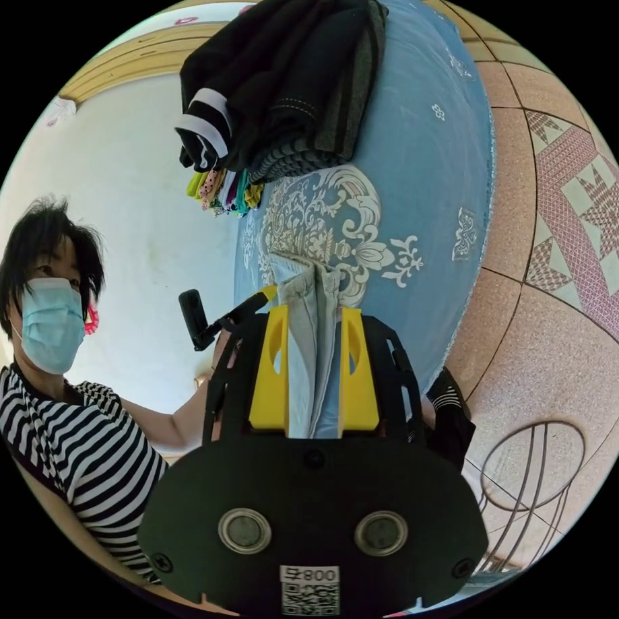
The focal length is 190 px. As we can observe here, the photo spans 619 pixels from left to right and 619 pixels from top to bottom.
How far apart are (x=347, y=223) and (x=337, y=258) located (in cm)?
5.4

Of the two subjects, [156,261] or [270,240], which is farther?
[156,261]

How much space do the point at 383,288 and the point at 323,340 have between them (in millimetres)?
124

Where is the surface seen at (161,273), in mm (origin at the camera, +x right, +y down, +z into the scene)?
(-926, -230, 967)

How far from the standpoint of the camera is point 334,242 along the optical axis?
0.285m

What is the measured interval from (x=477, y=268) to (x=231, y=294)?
1.338 meters

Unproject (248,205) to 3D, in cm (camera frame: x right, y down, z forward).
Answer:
(-23.1, -39.8, 64.1)

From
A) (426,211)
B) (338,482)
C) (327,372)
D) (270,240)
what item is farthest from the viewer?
(270,240)

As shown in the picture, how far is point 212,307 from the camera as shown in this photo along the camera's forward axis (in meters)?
1.245

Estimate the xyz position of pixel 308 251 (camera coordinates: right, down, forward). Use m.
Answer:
(-0.001, -0.113, 0.359)

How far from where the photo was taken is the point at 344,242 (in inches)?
10.51

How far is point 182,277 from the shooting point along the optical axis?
1054 millimetres

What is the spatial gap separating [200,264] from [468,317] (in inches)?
58.32

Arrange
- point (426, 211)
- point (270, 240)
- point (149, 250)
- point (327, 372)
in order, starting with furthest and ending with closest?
1. point (149, 250)
2. point (270, 240)
3. point (327, 372)
4. point (426, 211)

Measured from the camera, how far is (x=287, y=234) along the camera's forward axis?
445 millimetres

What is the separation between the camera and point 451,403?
2.064 feet

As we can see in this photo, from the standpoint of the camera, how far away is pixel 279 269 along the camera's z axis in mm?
455

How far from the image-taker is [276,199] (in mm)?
505

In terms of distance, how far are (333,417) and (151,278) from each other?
4.148 ft

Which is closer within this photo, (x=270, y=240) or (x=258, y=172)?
(x=258, y=172)

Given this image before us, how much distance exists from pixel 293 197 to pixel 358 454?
47.7 centimetres

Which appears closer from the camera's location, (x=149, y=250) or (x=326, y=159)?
(x=326, y=159)

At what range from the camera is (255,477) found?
0.039 m
